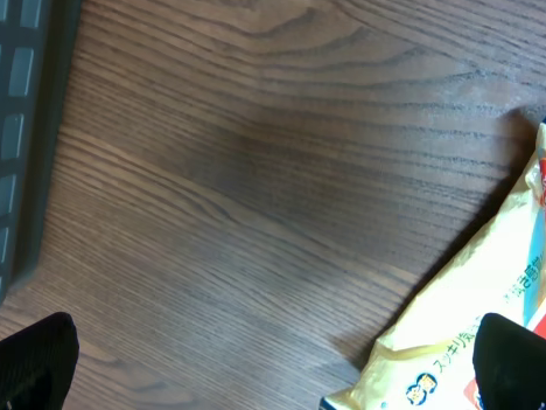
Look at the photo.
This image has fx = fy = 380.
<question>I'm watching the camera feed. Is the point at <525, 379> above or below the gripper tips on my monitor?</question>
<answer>below</answer>
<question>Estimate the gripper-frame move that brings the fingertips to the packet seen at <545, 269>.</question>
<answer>right: 139 mm / down: 42 mm / forward: 84 mm</answer>
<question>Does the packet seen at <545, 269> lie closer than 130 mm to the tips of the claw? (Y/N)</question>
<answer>N</answer>
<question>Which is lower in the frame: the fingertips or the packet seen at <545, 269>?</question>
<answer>the fingertips</answer>
